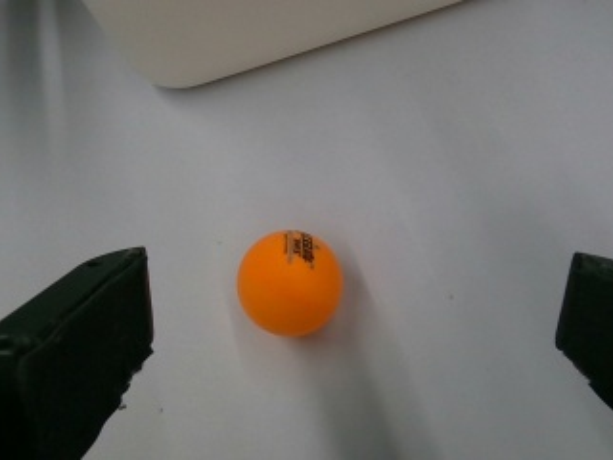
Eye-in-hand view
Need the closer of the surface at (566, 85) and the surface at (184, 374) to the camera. the surface at (184, 374)
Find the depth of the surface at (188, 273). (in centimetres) 19 centimeters
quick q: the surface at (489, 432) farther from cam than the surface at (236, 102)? no
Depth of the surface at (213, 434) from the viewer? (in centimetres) 16 centimeters
